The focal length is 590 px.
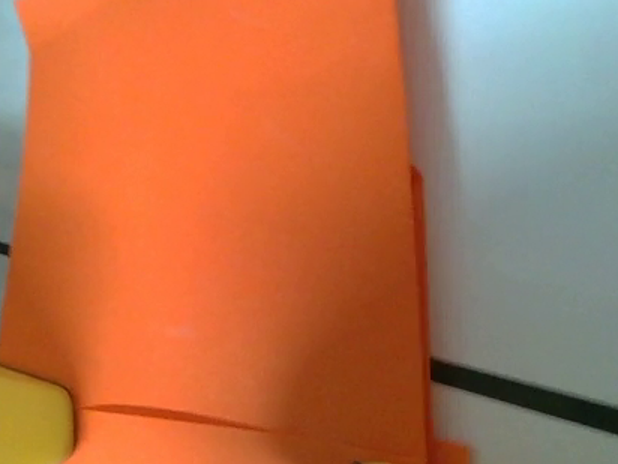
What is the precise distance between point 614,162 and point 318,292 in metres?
0.046

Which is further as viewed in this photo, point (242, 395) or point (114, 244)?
point (114, 244)

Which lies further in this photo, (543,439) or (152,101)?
(152,101)

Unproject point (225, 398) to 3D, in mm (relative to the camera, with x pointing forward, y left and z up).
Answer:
(109, 16, -31)

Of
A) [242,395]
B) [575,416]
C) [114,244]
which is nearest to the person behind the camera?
[575,416]

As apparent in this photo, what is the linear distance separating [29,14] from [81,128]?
1.63 inches

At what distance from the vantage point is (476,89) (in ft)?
0.315

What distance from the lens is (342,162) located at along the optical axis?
0.101 metres

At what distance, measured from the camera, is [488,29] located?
9.5cm

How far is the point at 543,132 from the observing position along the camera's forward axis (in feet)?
0.296

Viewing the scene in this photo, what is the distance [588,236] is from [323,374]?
4.5 cm

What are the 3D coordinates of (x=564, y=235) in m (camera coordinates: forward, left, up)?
(0.088, -0.036, -0.001)

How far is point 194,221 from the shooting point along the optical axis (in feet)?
0.384

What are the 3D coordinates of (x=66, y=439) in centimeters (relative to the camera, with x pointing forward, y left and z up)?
(11.8, 5.2, -4.4)

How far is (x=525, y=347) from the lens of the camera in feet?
0.295

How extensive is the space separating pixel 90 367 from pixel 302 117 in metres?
0.071

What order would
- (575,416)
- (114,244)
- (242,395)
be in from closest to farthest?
(575,416), (242,395), (114,244)

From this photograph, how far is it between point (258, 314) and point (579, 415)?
5.3cm

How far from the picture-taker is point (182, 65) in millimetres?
122

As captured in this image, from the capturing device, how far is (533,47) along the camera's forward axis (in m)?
0.092

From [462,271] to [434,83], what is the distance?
0.100ft

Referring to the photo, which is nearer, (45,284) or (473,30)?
(473,30)

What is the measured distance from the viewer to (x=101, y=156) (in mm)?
133
